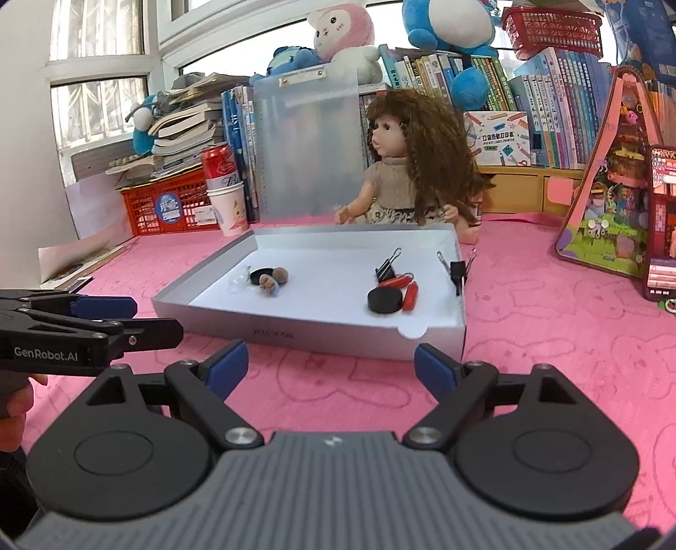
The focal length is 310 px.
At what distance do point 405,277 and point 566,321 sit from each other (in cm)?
17.2

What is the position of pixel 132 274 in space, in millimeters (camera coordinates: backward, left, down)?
(-482, 362, 9)

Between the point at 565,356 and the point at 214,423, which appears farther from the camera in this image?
the point at 565,356

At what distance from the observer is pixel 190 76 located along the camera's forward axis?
0.68 meters

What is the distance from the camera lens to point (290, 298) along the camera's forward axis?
1.102ft

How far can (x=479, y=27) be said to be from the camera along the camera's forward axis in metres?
0.43

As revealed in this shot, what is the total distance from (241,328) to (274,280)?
9.6 cm

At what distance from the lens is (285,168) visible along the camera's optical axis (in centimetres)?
59.9

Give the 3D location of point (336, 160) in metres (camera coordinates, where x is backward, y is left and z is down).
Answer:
(-0.570, -0.004, -0.206)

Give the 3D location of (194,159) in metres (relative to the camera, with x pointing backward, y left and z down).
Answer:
(-0.602, 0.303, -0.238)

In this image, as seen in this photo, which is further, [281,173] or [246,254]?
[281,173]

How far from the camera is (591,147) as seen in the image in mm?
411

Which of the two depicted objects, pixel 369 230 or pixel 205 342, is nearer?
pixel 205 342

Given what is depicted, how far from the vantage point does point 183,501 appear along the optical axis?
0.04m

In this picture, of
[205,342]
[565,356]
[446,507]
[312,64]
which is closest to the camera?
[446,507]

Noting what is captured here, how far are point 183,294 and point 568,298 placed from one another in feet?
1.40

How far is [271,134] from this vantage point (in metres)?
0.59

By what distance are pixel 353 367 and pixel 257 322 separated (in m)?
0.09

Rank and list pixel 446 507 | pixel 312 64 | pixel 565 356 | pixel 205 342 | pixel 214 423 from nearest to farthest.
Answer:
pixel 446 507 → pixel 214 423 → pixel 565 356 → pixel 205 342 → pixel 312 64

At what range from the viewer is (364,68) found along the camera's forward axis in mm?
519

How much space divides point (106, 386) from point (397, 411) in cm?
16.9

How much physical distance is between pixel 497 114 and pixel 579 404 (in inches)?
20.93

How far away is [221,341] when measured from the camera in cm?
27.7
